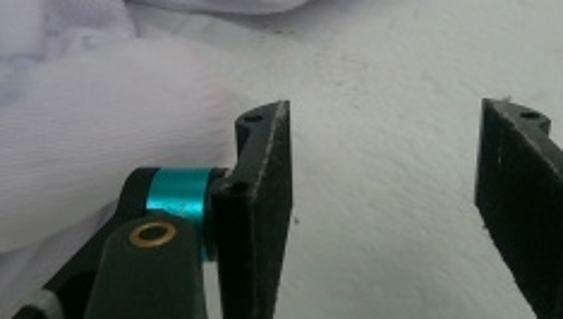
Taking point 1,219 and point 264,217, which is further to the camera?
point 1,219

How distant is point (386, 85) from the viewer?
0.167 meters

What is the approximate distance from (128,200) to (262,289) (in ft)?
0.080

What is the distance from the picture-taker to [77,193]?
12.8 centimetres

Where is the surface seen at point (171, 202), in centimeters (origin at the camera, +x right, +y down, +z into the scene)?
(-1.6, 0.6, 8.0)

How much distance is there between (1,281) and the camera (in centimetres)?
13.7

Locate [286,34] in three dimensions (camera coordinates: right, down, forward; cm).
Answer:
(0.2, -4.5, 18.5)

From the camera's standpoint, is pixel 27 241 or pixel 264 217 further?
pixel 27 241

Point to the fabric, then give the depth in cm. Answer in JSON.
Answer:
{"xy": [5, 17], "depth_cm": 18.1}

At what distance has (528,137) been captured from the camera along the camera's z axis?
82mm

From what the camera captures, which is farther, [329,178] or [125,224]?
[329,178]

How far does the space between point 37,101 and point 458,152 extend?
4.57 inches

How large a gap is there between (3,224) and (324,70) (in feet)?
0.334

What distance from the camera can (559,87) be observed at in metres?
0.156

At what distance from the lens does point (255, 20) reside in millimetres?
191

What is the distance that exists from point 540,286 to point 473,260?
58mm

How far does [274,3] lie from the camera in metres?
0.181

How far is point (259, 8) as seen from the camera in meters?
0.185
